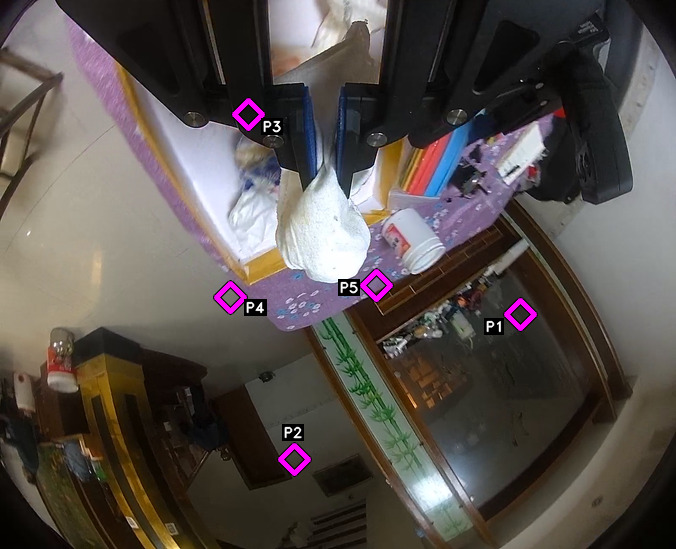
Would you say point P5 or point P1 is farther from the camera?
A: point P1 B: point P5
A
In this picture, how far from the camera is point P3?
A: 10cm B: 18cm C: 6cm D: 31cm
C
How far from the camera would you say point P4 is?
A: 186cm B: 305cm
A
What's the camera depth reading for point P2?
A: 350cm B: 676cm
A
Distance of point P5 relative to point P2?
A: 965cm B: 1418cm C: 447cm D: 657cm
C
